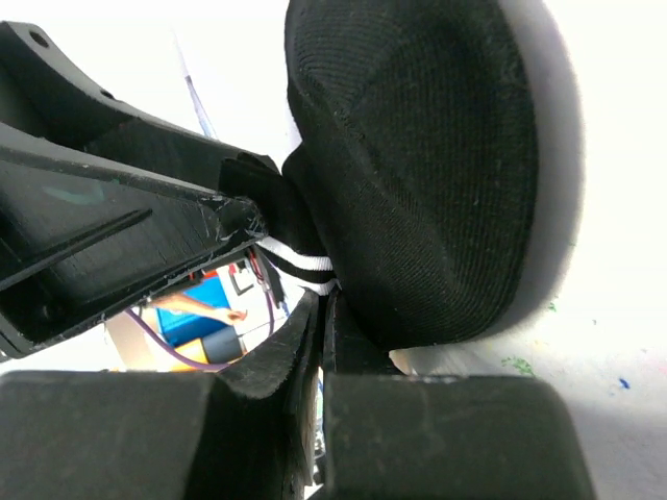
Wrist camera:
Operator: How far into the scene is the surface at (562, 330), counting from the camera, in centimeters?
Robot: Around 6.1 cm.
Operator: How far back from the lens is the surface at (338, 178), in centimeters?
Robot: Around 11.1 cm.
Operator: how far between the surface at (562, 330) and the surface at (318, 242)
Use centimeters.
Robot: Around 9.2 cm.
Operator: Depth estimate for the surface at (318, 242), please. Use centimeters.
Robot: Around 14.2 cm.
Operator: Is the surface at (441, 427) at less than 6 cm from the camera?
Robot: Yes.
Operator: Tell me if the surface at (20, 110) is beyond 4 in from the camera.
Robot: Yes.
